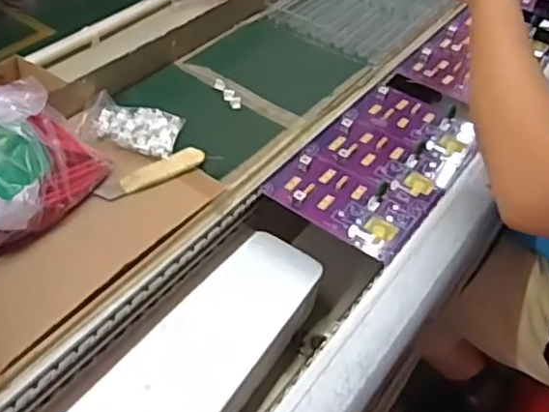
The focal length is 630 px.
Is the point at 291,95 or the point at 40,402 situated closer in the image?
the point at 40,402

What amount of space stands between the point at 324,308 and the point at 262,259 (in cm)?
8.8

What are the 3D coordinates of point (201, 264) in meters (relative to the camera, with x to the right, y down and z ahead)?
(-0.070, 0.055, 0.599)

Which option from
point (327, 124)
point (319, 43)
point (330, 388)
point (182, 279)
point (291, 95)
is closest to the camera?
point (330, 388)

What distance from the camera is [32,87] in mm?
503

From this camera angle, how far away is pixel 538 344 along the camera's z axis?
2.650 ft

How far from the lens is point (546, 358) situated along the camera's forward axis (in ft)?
2.627

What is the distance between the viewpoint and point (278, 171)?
0.646 m

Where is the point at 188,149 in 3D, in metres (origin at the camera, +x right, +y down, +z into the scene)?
(-0.085, -0.056, 0.619)

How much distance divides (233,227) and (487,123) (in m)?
0.260

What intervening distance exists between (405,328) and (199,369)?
0.174 meters

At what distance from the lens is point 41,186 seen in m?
0.517

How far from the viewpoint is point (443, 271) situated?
568 millimetres

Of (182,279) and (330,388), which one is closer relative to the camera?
(330,388)

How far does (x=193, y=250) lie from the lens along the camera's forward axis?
0.572 m

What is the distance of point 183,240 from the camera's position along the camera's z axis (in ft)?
1.836

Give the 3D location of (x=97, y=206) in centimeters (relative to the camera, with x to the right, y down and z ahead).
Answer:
(-16.4, 0.0, 57.5)

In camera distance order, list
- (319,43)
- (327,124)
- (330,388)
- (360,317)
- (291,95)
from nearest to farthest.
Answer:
(330,388), (360,317), (327,124), (319,43), (291,95)

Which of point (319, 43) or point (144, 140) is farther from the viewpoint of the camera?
point (319, 43)

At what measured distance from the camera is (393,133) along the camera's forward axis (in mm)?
722

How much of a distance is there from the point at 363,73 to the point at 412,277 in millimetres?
322

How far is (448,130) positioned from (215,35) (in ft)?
1.030

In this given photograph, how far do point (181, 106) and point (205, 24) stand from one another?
137 mm
